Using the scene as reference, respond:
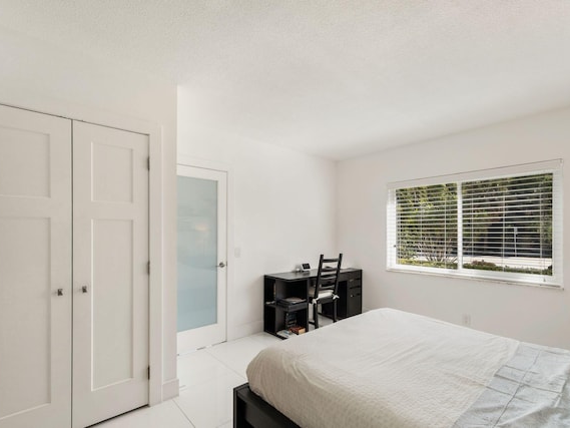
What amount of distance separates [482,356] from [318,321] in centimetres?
245

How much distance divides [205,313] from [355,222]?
2.50 metres

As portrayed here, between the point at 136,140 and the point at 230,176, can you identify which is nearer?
the point at 136,140

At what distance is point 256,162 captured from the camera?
3938 millimetres

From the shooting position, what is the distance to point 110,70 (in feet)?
7.09

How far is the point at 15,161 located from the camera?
1.82m

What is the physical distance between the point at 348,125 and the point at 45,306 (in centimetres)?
301

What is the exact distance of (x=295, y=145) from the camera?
164 inches

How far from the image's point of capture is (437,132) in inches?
139

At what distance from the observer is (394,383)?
1399 mm

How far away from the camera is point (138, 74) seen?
2272 millimetres

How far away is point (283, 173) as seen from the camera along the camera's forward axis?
13.9ft

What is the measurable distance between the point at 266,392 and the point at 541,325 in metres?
2.86

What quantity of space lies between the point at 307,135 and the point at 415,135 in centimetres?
131

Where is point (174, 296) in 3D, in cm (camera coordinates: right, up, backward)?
(-87, -65, -242)

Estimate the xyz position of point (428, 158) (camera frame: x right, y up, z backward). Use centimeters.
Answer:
(181, 70, -381)

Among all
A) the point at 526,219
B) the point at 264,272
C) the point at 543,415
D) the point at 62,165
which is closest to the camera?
the point at 543,415

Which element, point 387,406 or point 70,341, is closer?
point 387,406

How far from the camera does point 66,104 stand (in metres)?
1.99

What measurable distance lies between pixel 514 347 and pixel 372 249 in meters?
2.59

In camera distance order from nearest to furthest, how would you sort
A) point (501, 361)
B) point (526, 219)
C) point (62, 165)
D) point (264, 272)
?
1. point (501, 361)
2. point (62, 165)
3. point (526, 219)
4. point (264, 272)

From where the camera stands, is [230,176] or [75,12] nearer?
[75,12]

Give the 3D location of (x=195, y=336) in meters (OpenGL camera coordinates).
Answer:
(-0.97, -1.33, -3.34)
